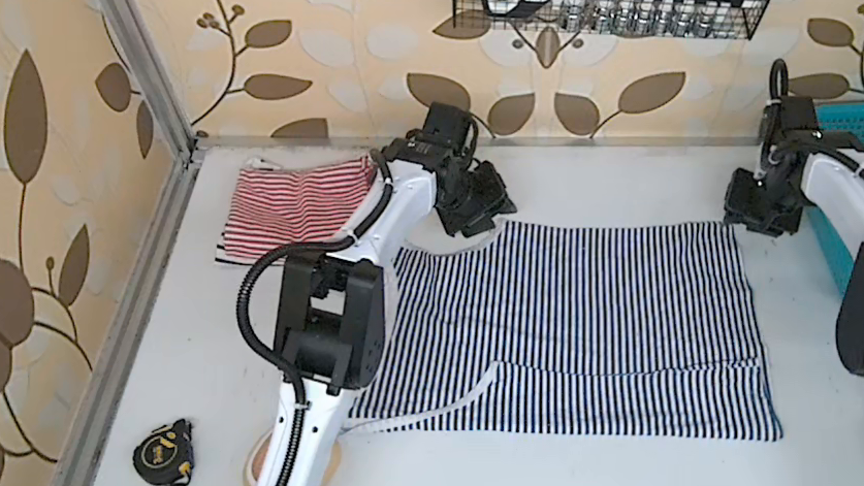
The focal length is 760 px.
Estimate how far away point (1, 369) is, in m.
0.847
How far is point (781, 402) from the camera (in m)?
0.945
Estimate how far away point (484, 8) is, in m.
0.892
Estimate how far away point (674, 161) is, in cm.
119.0
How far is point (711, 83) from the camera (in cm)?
117.5
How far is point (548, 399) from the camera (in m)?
0.947
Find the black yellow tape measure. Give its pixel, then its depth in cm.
(165, 457), 87.3 cm
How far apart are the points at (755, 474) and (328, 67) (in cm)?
81.0
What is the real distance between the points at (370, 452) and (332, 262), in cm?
31.0
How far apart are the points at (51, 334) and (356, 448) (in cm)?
40.2
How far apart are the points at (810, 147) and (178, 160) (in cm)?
97.6
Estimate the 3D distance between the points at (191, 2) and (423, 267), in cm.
49.6
